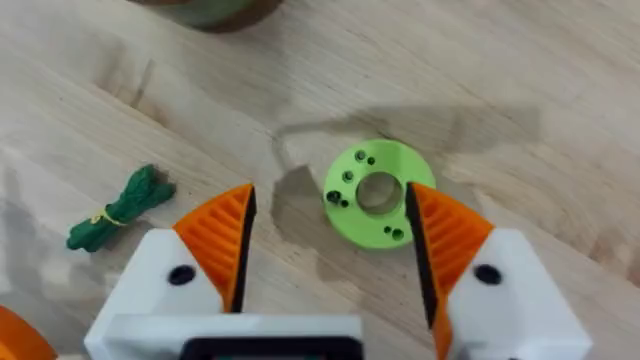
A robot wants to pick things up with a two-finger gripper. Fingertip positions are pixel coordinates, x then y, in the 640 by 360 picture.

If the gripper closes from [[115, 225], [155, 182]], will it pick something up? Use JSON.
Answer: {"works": false, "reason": "too_narrow"}

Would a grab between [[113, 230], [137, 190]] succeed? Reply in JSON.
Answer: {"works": false, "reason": "too_narrow"}

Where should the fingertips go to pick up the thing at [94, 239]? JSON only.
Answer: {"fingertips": [[111, 190], [140, 230]]}

